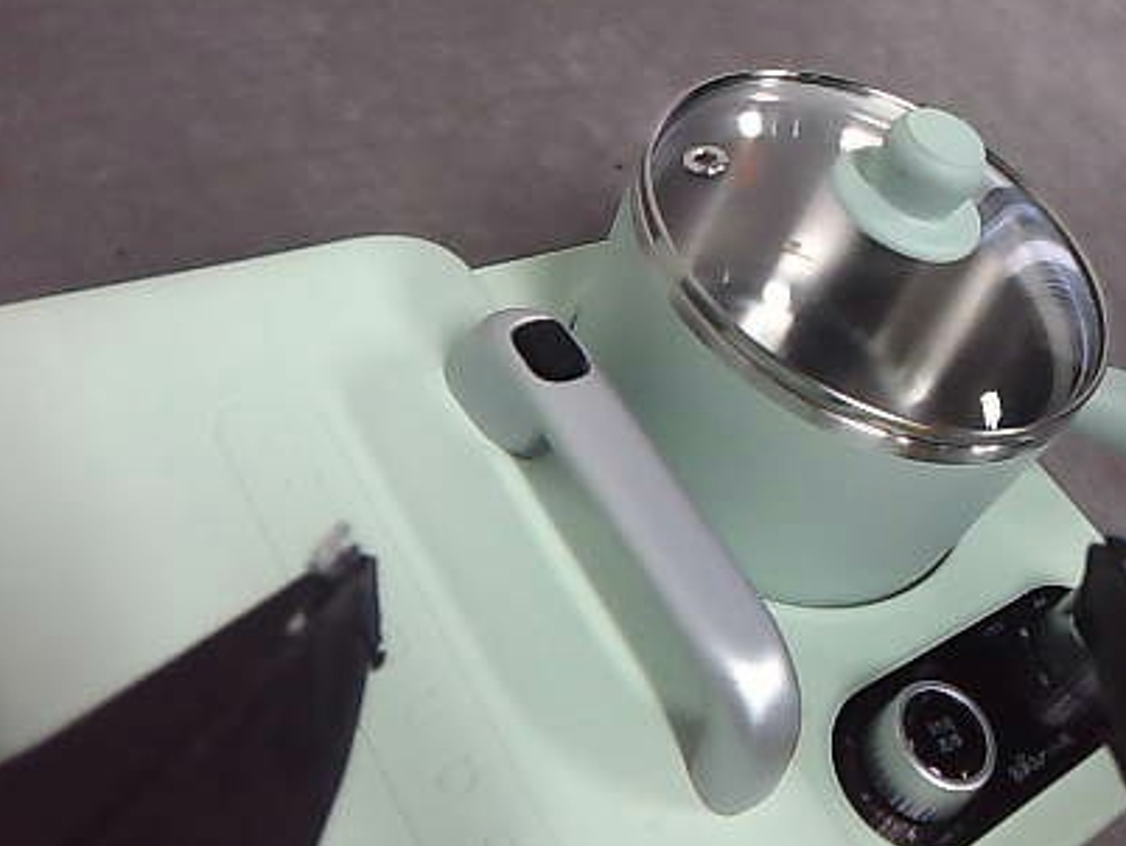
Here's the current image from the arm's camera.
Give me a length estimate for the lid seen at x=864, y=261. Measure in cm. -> Roughly 15.4 centimetres.
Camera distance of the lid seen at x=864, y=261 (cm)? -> Close to 37.4 centimetres.
